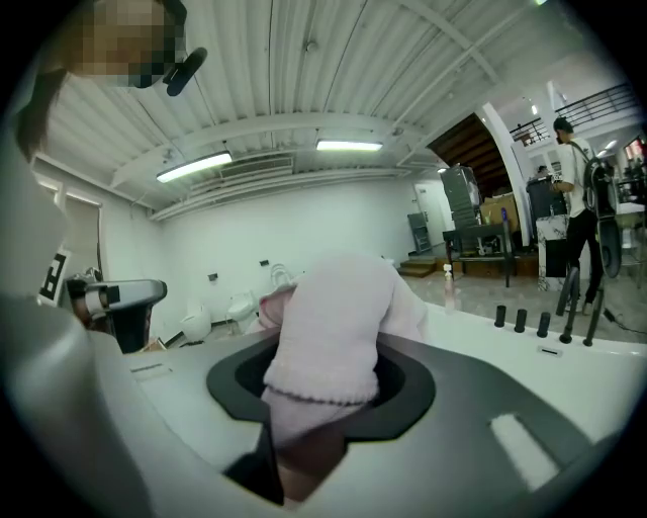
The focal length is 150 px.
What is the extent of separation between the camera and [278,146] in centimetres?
215.3

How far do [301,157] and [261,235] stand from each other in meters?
1.738

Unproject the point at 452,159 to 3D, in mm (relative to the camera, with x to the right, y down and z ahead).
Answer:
(2855, -2079, 2467)

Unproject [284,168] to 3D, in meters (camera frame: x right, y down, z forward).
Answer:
(-0.709, -1.516, 2.493)

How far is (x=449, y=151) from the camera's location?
238.2cm

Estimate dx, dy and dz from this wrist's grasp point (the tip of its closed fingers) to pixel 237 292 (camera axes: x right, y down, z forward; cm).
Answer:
(-175.9, 76.3, 269.2)

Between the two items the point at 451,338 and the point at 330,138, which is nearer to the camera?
the point at 451,338

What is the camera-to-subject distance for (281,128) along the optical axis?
1.592m

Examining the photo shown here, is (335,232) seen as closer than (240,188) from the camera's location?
No

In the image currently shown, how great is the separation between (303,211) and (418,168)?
10.992 feet

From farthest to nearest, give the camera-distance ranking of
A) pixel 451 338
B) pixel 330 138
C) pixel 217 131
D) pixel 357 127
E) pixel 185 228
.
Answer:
pixel 185 228 > pixel 330 138 > pixel 357 127 > pixel 217 131 > pixel 451 338

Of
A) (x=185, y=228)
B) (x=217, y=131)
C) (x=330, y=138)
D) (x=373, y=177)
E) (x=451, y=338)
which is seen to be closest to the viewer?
(x=451, y=338)

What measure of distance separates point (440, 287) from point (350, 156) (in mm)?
3080

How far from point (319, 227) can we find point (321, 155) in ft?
4.865

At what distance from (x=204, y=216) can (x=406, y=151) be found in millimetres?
4703

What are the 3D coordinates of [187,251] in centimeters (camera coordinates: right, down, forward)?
(-285.2, -2.8, 256.0)

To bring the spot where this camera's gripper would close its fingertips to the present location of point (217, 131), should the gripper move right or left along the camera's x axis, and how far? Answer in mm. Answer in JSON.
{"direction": "left", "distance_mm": 1283}

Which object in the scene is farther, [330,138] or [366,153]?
[366,153]

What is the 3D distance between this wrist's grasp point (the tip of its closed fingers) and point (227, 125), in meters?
2.352

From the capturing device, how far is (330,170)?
9.637 feet

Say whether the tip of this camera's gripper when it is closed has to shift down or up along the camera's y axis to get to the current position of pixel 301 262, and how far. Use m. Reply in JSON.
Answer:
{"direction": "down", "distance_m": 0.149}

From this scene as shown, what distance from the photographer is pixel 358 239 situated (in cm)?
345.1

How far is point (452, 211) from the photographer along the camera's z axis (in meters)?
2.404

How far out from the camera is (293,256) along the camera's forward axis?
3.095 m

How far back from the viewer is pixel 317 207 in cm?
326.0

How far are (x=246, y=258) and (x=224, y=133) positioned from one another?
2.205m

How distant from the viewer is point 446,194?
2.432 m
